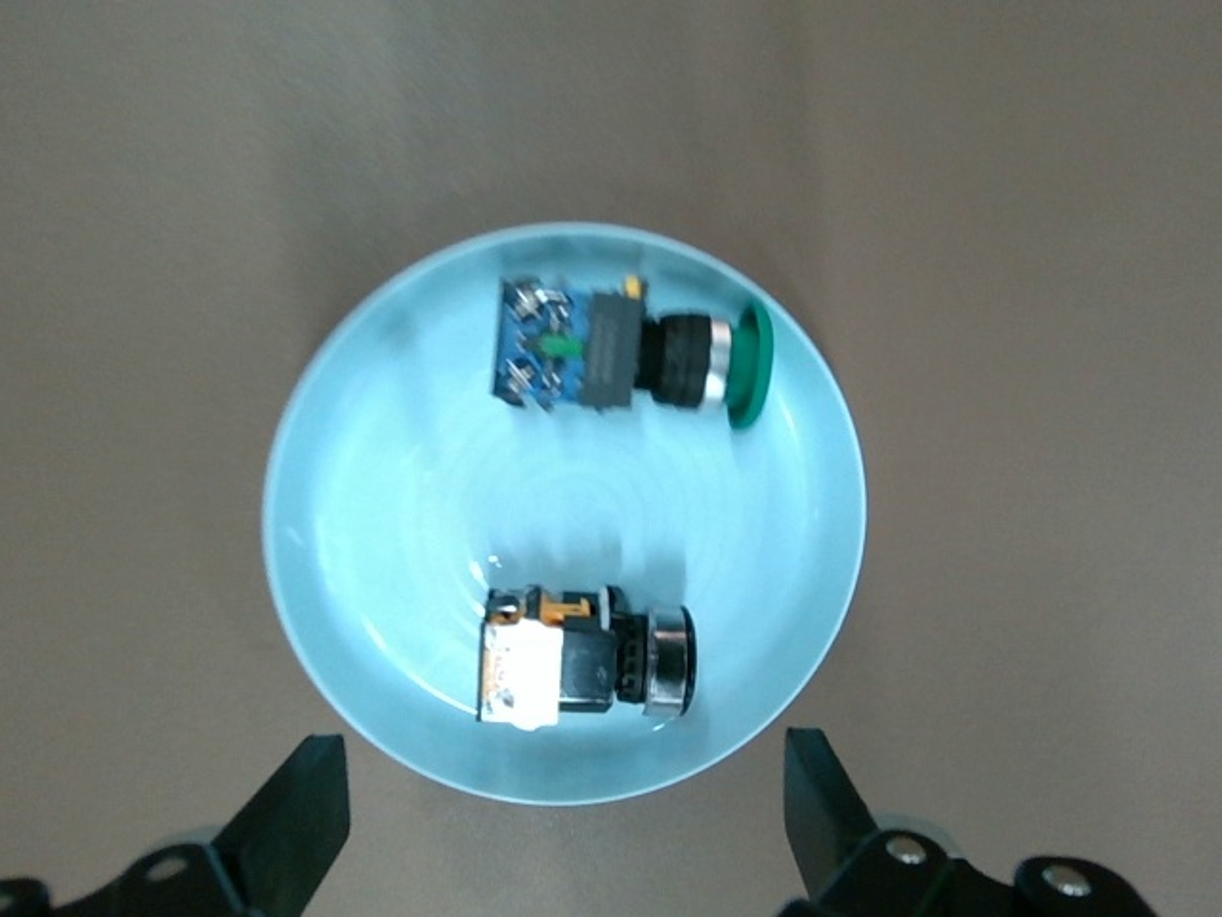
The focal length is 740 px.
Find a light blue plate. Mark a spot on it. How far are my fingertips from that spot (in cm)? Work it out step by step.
Where the fingertips would meet: pixel (570, 746), depth ≈ 16.4 cm
Light blue plate: pixel (417, 495), depth ≈ 23.8 cm
Ahead = object depth - fingertip depth = 23.8 - 16.4 = 7.4 cm
Right of the fingertips ≈ -5.4 cm
Down from the fingertips ≈ -5.3 cm
Distance = √(ahead² + right² + down²) = √(7.4² + (-5.4)² + (-5.3)²) = 10.6 cm
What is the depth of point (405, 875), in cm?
26.8
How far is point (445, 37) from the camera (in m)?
0.213
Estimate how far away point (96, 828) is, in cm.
24.9
